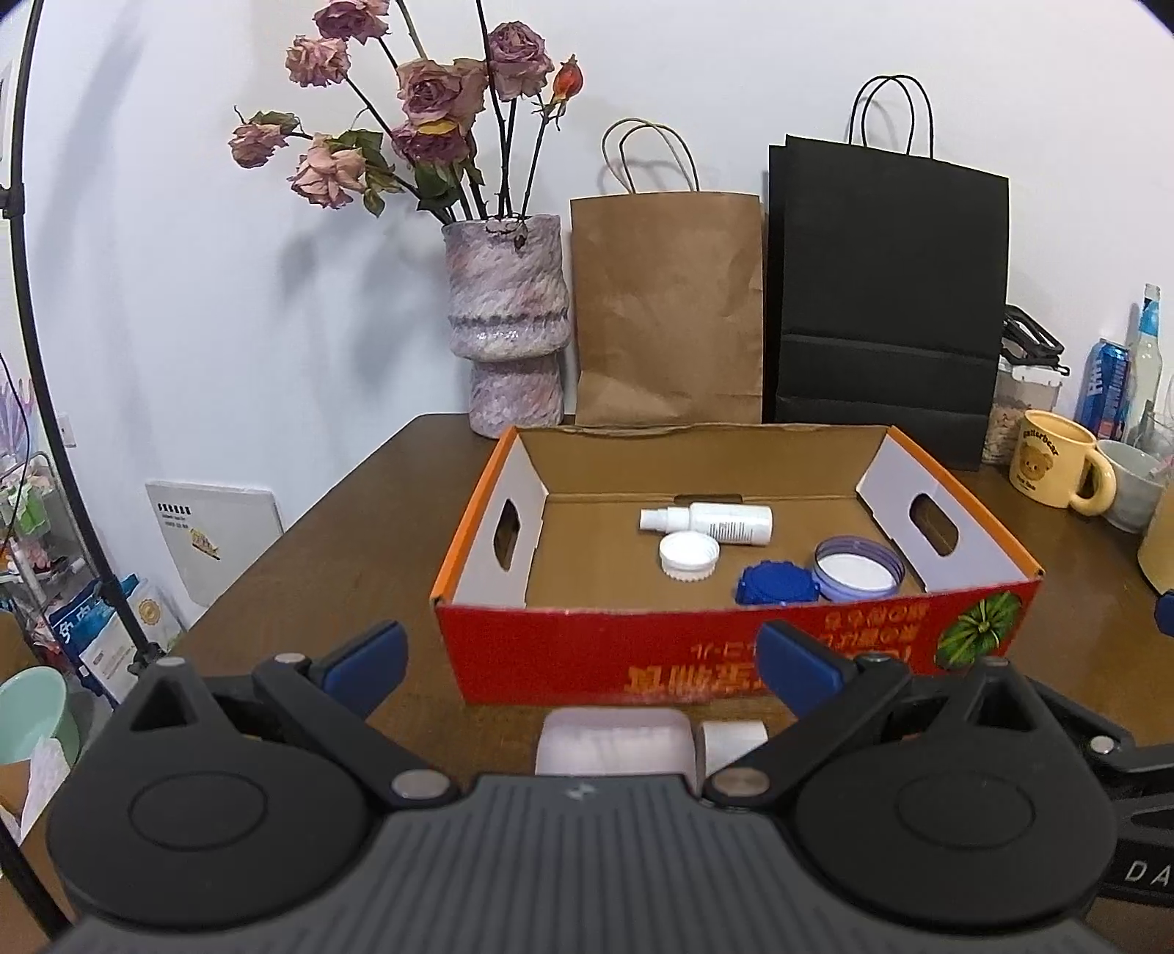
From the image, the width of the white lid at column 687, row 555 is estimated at 0.040m.
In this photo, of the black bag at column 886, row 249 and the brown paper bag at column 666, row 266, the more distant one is the brown paper bag.
